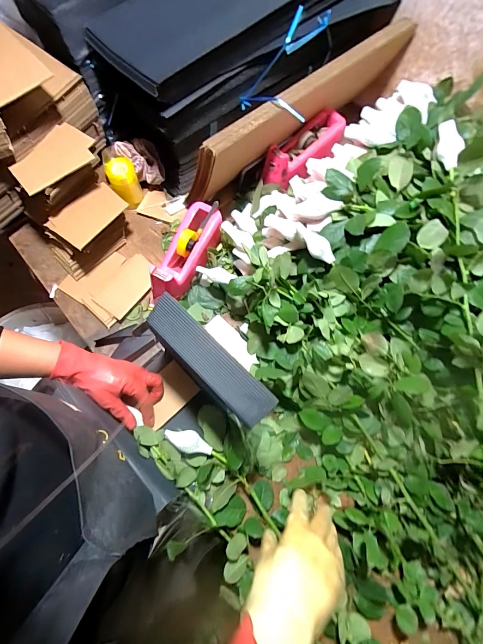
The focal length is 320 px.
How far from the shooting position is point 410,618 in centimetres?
44.5

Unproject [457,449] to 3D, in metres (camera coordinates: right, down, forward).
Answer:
(0.302, 0.184, 0.468)

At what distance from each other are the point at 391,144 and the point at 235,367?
0.486 metres

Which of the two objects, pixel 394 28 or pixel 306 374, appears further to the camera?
pixel 394 28

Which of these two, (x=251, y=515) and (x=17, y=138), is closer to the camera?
(x=251, y=515)

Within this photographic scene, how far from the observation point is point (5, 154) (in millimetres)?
577

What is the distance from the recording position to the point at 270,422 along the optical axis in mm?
575

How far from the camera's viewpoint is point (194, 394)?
1.849ft

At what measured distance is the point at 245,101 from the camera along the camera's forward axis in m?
0.678

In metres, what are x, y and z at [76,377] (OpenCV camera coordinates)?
(-0.260, 0.088, 0.466)

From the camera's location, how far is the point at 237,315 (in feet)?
2.164

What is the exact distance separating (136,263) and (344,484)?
23.18 inches

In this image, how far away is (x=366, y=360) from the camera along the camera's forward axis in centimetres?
53.2

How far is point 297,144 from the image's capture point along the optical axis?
73.9 centimetres

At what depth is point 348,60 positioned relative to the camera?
2.164 ft

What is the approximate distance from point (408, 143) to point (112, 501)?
70.7cm

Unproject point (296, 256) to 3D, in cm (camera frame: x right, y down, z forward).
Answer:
(10.1, -12.4, 63.2)

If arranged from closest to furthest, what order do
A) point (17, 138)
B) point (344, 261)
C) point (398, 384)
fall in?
point (398, 384), point (344, 261), point (17, 138)

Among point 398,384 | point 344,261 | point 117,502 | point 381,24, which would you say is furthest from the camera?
point 381,24

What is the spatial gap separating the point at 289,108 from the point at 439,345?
480 mm

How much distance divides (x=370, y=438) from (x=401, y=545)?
0.177 m

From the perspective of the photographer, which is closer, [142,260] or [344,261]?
[344,261]

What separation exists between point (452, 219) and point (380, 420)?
0.328 metres
